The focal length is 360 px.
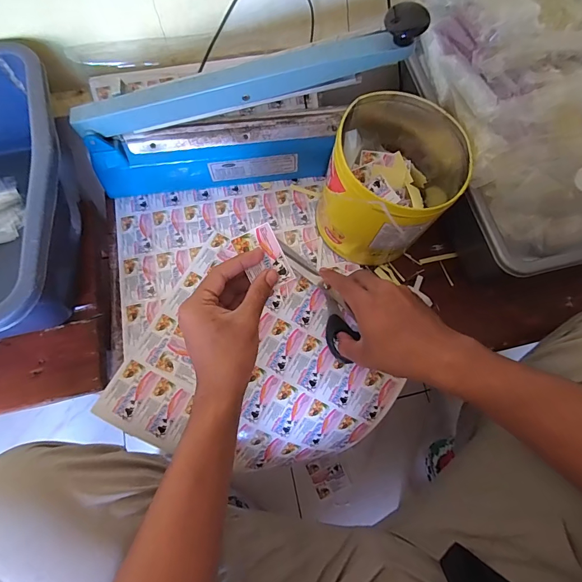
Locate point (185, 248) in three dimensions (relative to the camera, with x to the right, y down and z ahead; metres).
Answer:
(-0.147, -0.060, 0.506)

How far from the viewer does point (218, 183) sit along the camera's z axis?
1.762 ft

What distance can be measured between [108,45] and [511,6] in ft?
1.63

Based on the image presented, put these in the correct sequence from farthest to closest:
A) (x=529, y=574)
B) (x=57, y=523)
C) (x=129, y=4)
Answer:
1. (x=129, y=4)
2. (x=529, y=574)
3. (x=57, y=523)

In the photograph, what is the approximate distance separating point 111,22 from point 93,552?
1.924ft

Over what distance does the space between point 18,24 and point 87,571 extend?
0.59 metres

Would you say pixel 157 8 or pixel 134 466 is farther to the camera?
pixel 157 8

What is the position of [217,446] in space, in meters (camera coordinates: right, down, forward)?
(-0.063, 0.131, 0.312)

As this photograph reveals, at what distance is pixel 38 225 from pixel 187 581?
1.134 ft

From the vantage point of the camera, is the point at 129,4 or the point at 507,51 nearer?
the point at 507,51

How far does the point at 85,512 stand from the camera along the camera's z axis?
31.7cm

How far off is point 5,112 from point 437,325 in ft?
2.04

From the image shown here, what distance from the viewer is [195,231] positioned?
0.51m

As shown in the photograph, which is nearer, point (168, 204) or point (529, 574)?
point (529, 574)

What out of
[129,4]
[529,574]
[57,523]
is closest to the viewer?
[57,523]

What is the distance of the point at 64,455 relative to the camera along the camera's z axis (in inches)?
13.25

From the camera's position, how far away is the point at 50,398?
0.45 meters

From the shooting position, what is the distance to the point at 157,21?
46.6 centimetres

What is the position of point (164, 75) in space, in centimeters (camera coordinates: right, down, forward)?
(-18.4, -31.4, 51.9)

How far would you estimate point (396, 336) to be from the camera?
1.147 ft

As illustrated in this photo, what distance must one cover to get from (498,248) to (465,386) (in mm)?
161

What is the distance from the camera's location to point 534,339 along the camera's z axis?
48.0 centimetres

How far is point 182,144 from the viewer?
0.47 meters
